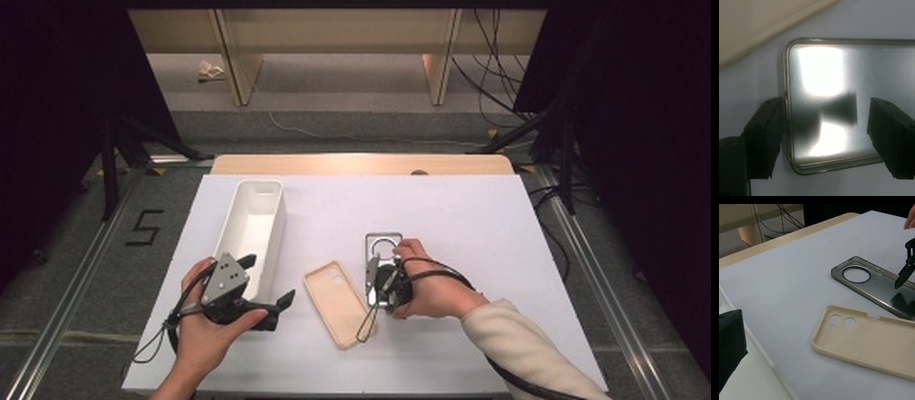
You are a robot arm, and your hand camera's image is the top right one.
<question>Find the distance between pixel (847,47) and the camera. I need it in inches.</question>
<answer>4.5 inches</answer>
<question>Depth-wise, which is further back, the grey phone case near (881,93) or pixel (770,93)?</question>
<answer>the grey phone case near (881,93)</answer>
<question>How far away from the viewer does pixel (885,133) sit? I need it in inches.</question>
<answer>3.1 inches</answer>
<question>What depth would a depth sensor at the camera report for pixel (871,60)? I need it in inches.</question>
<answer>4.7 inches</answer>
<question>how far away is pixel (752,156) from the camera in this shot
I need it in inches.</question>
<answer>2.5 inches</answer>
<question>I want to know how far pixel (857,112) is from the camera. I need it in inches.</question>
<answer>4.8 inches</answer>
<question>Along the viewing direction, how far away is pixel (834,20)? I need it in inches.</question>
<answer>4.3 inches</answer>
